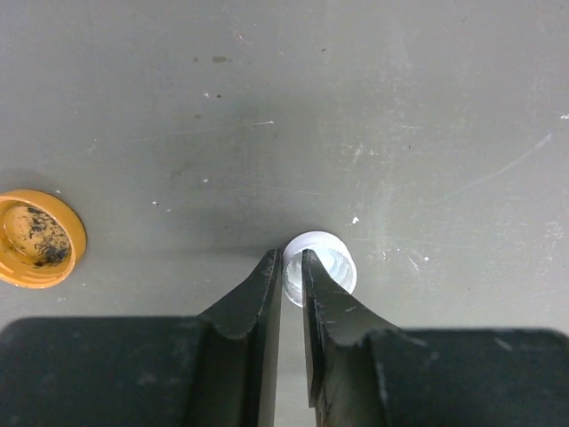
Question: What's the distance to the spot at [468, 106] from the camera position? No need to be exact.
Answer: 5in

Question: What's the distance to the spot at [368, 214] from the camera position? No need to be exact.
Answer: 6in

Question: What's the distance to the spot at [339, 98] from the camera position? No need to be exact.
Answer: 5in

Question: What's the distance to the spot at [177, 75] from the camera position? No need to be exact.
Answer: 5in

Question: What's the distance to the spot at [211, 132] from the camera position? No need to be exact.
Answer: 5in

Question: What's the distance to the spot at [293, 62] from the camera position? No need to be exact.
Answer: 5in

